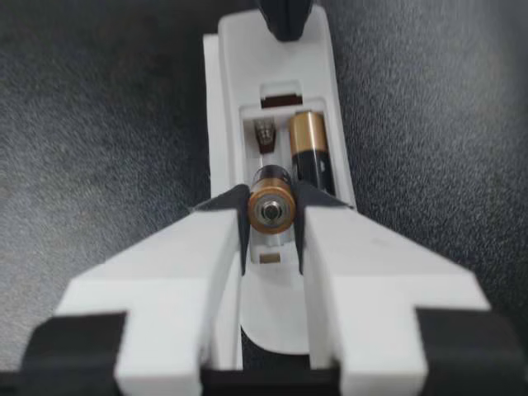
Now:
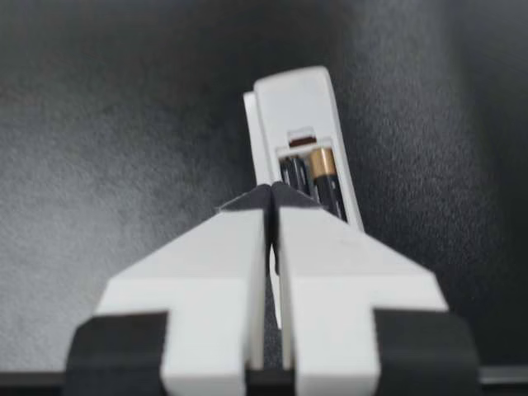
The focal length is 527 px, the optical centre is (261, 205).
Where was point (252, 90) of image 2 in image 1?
[215, 32]
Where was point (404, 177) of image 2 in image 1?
[422, 167]
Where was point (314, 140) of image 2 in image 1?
[299, 100]
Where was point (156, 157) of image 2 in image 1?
[67, 109]
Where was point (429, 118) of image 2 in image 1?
[460, 87]
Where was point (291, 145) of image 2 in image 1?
[265, 105]
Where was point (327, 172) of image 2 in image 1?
[315, 145]
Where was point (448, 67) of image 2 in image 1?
[489, 21]
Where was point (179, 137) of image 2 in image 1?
[104, 83]
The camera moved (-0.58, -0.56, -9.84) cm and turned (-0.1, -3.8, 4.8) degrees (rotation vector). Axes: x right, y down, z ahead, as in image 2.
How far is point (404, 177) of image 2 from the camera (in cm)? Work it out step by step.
Same point in image 1: (422, 167)
Lens distortion: small
Without the rotation = (422, 167) rotated by (0.1, 3.8, -4.8) degrees = (457, 150)
Disparity in x = 457 - 404 = 53 px
Pixels from centre = 457 - 261 = 196 px
Depth = (focal length × move right - pixels from centre × move ahead) / disparity = (527 × (-0.58) - 196 × (-9.84)) / 53 = (-305.66 - (-1928.64)) / 53 = 1622.98 / 53 = 30.6 cm
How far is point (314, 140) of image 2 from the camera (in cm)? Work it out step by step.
Same point in image 1: (299, 100)
Lens distortion: small
Without the rotation = (299, 100) rotated by (0.1, 3.8, -4.8) degrees = (325, 94)
Disparity in y = 94 - 140 = -46 px
Pixels from centre = 94 - 205 = -111 px
Depth = (focal length × move down - pixels from centre × move ahead) / disparity = (527 × (-0.56) - (-111) × (-9.84)) / (-46) = (-295.12 - 1092.24) / (-46) = -1387.36 / (-46) = 30.2 cm
